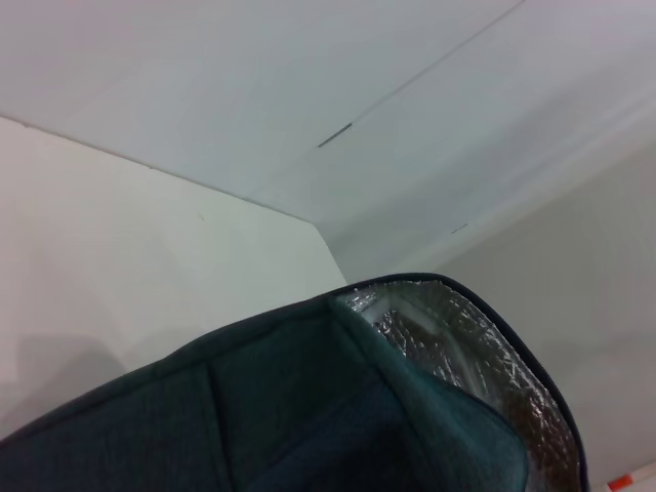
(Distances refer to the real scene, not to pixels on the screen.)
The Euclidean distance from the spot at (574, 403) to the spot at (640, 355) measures 17.6 cm.
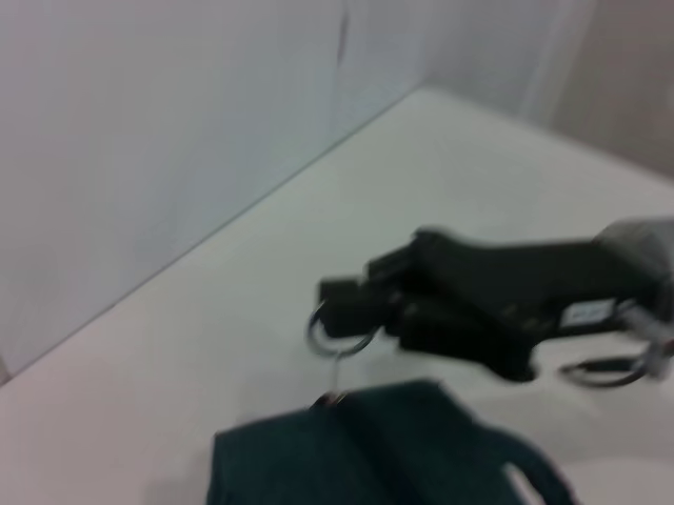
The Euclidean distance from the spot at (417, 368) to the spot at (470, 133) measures 33.9 cm.
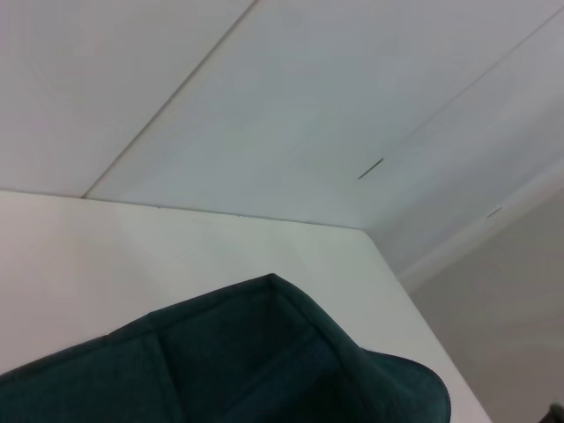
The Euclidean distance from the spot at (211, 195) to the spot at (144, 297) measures 15.8 cm.
